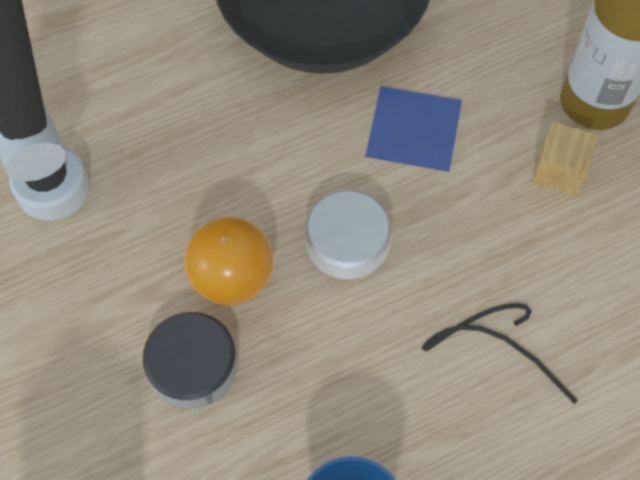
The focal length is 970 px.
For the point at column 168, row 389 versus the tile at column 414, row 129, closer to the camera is the point at column 168, row 389.
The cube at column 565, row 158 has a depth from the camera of 95.8 centimetres.
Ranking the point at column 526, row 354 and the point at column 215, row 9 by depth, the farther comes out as the point at column 215, row 9.
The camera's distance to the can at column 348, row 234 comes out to 93.7 centimetres.
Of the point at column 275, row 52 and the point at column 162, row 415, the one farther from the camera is the point at column 275, row 52.
